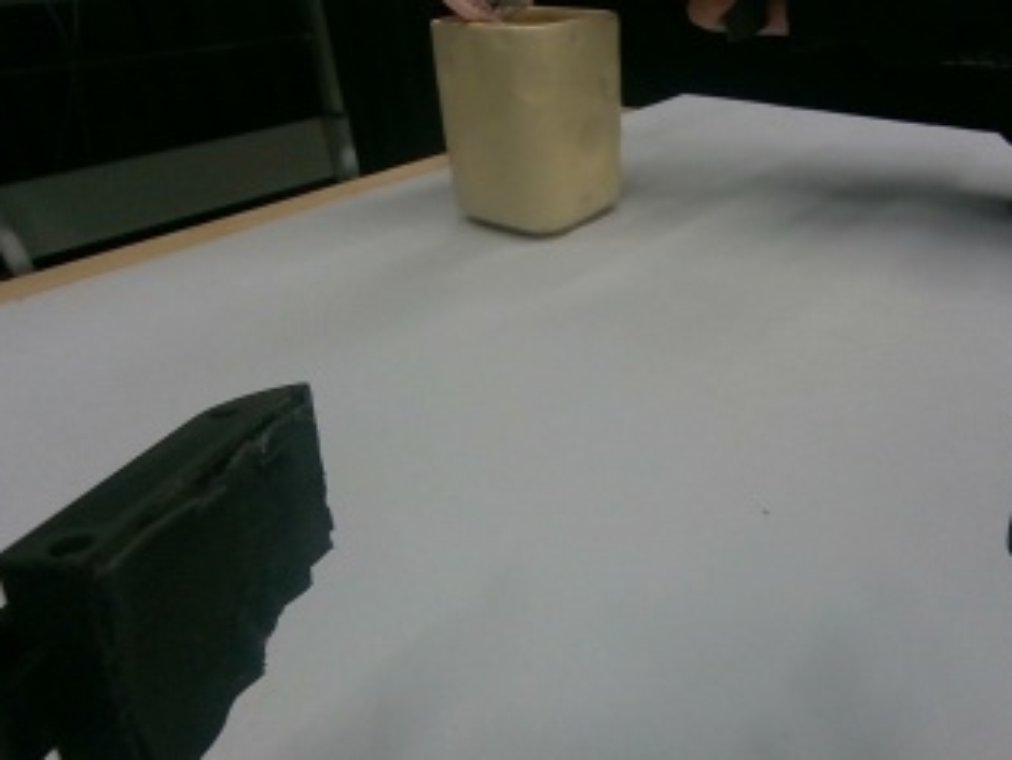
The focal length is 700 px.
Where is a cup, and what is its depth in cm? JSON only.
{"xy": [528, 72], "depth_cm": 35.5}
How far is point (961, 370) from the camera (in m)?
0.277
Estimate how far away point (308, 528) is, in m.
0.086
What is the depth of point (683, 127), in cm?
61.2
